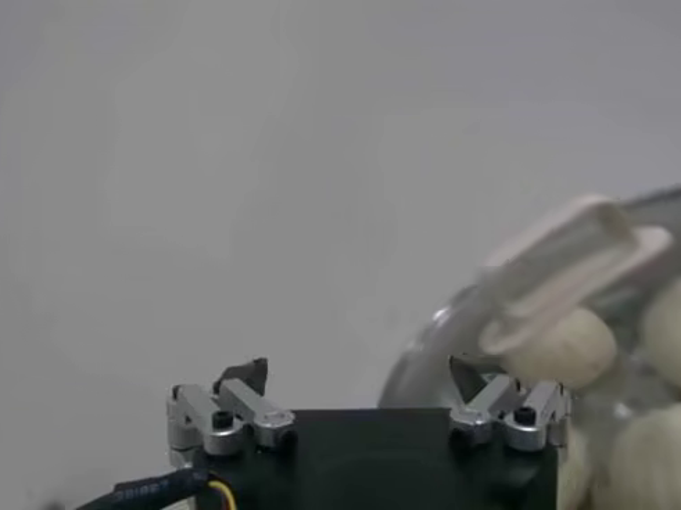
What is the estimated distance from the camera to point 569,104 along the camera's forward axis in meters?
0.559

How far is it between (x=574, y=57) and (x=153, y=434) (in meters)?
0.714

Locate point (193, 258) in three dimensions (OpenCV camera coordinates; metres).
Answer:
(-0.180, 0.004, 0.556)

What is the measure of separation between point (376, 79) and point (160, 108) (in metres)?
0.251

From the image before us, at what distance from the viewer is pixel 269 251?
56.1 centimetres

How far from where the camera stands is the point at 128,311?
0.563 metres

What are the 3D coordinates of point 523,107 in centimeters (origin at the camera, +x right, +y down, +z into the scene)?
(22.2, -17.9, 55.4)

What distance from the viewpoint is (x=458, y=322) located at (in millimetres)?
363

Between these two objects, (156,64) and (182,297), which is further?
(182,297)

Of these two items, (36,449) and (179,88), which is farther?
(36,449)

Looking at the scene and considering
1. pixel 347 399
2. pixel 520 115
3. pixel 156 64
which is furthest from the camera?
pixel 347 399

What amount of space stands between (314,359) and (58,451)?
1.182 feet

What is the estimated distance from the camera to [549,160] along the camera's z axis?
56.9 cm

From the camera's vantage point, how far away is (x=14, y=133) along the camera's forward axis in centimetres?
50.7

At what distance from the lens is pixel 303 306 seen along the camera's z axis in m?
0.577

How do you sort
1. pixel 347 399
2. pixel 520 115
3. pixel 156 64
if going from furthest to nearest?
1. pixel 347 399
2. pixel 520 115
3. pixel 156 64

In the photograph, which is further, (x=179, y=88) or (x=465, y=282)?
(x=465, y=282)

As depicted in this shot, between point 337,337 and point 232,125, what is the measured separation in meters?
0.291

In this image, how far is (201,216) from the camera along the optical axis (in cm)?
54.7

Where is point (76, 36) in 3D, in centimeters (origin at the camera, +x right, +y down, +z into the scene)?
(-29.0, -24.0, 49.6)

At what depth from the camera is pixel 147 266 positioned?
0.554 meters

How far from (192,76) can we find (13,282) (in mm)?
331

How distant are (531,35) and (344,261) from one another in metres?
0.349
